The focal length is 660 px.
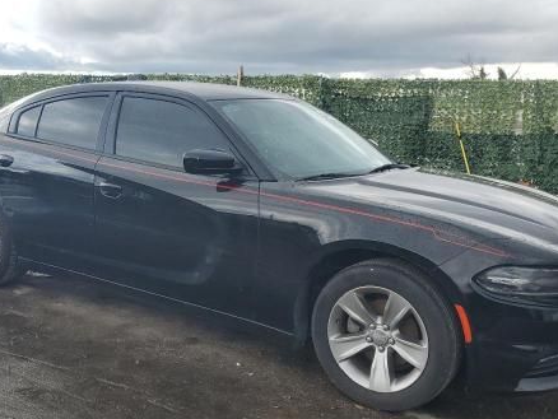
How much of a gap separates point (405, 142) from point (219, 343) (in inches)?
382

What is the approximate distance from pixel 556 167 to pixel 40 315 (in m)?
10.0

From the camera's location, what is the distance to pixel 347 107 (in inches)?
544

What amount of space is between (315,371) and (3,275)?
2710 mm

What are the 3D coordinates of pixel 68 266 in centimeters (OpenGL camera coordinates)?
(-150, -41, -467)

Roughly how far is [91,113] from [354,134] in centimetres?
193

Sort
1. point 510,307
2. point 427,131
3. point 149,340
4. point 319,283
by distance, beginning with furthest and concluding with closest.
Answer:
1. point 427,131
2. point 149,340
3. point 319,283
4. point 510,307

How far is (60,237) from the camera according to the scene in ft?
15.2

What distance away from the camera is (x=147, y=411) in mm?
3293

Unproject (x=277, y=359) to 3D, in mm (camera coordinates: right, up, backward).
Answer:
(-12, -931, -4045)

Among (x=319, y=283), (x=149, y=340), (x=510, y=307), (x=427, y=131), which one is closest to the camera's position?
(x=510, y=307)

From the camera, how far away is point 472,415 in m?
3.35

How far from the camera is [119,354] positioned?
159 inches

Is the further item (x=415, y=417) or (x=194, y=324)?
(x=194, y=324)

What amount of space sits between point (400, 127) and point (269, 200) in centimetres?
1005

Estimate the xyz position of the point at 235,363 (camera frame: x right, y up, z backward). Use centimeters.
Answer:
(-27, -93, -396)

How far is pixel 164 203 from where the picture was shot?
4.05 meters

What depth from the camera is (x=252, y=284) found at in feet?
12.2

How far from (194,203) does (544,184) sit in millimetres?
9717

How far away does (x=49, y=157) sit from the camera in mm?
4712

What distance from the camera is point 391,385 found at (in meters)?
3.32

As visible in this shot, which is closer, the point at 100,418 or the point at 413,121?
the point at 100,418

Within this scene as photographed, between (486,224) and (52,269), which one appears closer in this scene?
(486,224)
